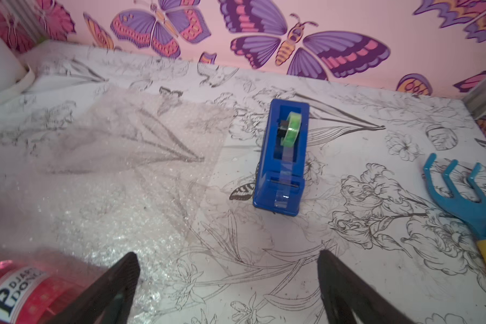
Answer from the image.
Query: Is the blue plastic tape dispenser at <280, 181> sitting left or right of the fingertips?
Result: right
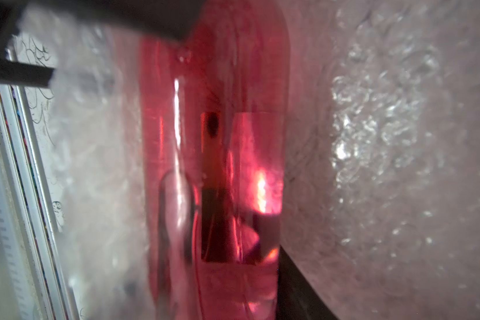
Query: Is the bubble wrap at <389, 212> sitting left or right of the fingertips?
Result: right
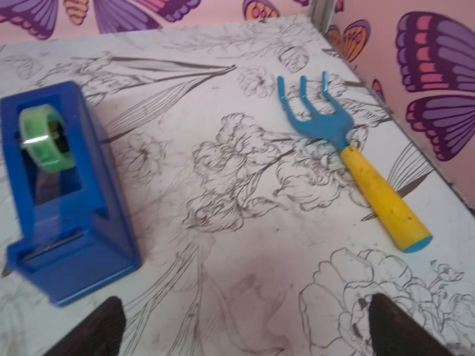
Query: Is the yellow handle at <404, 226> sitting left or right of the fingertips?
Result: right
